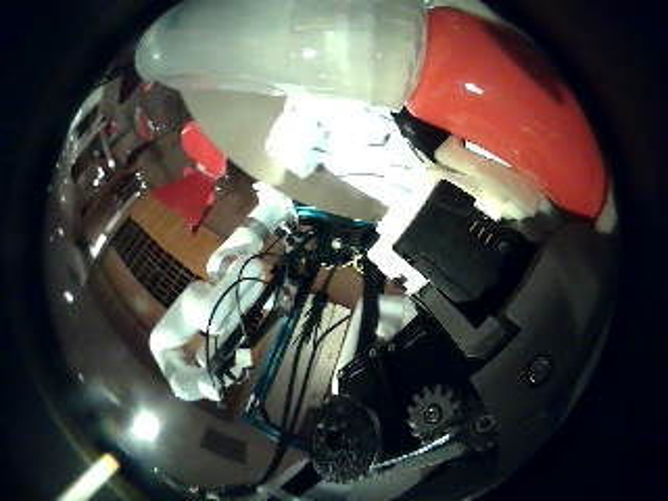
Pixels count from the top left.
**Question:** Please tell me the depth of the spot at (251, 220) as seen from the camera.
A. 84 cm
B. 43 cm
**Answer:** B.

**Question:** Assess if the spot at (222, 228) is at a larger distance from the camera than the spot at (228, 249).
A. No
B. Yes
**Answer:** B.

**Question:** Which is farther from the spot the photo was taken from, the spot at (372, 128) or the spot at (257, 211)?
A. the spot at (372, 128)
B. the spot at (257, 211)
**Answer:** B.

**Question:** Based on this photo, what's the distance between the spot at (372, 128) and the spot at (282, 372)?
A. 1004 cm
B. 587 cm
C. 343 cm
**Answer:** C.

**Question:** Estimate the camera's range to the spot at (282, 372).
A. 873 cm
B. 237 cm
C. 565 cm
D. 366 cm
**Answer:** B.

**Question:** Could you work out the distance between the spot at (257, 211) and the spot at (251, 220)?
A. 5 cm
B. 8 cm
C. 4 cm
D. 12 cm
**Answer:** C.

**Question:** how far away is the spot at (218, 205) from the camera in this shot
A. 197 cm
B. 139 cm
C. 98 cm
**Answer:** A.

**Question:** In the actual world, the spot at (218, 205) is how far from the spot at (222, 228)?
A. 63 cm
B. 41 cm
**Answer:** A.

